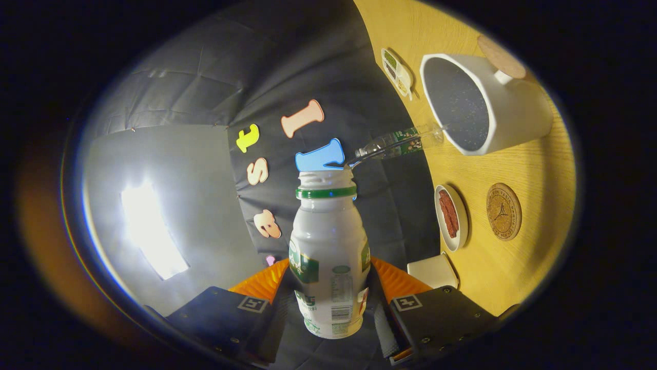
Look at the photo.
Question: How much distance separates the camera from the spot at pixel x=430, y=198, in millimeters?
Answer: Its depth is about 691 mm.

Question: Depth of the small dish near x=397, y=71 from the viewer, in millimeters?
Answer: Estimated at 345 mm.

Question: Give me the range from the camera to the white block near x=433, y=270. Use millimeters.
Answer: About 402 mm from the camera.

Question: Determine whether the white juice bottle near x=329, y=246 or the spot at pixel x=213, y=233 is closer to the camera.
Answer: The white juice bottle near x=329, y=246 is closer.

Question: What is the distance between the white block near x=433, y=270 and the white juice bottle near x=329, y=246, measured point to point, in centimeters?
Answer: Roughly 50.7 cm.

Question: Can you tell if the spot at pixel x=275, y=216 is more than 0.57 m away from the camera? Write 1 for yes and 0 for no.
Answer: 1

